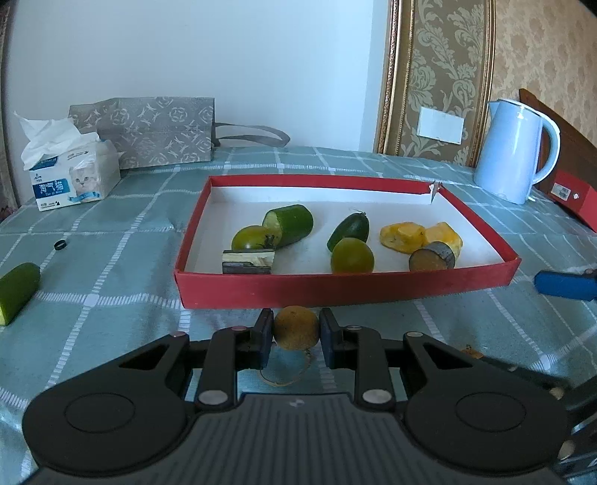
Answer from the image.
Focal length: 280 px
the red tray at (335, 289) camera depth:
7 inches
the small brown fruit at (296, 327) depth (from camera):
5 inches
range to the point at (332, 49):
25 inches
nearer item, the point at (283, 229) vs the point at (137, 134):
the point at (283, 229)
